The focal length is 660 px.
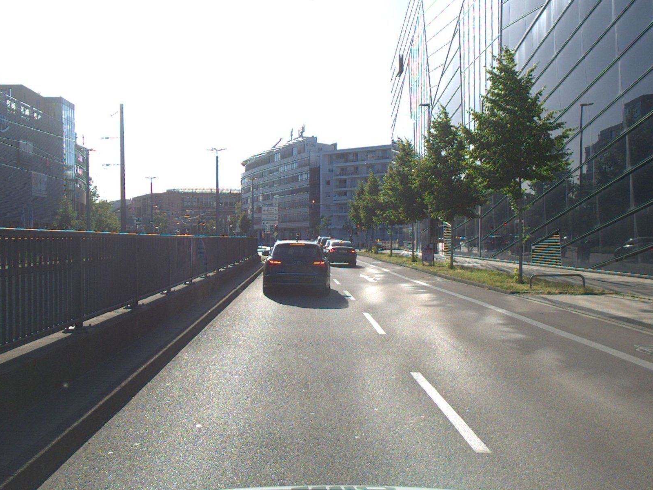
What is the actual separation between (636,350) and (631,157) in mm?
16331

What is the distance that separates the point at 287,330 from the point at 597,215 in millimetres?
19793

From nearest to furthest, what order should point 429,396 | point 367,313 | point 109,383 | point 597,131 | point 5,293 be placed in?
point 5,293 → point 109,383 → point 429,396 → point 367,313 → point 597,131

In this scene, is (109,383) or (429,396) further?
(429,396)

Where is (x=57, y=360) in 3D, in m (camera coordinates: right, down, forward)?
(-2.36, 0.97, 5.71)

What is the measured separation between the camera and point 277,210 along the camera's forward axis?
78934mm

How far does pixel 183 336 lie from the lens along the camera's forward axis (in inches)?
355

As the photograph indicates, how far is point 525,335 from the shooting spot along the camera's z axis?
33.0 ft

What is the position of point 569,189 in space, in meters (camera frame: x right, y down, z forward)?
(10.58, -2.28, 28.92)

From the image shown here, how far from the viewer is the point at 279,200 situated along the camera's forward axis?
78.5 m

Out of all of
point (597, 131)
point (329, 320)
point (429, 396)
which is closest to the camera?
point (429, 396)

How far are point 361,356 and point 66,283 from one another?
11.9ft

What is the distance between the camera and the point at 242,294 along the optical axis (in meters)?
16.0

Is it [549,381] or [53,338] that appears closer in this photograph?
[53,338]

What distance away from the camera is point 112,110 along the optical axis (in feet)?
131

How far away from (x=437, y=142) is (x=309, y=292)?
16907 millimetres

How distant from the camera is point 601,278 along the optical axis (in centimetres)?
2057

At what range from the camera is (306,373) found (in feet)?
23.3

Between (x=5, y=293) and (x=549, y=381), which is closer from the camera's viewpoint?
(x=5, y=293)

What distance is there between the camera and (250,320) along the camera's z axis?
11243 millimetres

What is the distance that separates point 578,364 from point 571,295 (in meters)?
9.01

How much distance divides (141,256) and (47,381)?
428cm

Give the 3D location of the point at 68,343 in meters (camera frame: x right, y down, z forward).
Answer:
(-2.38, 0.86, 6.02)
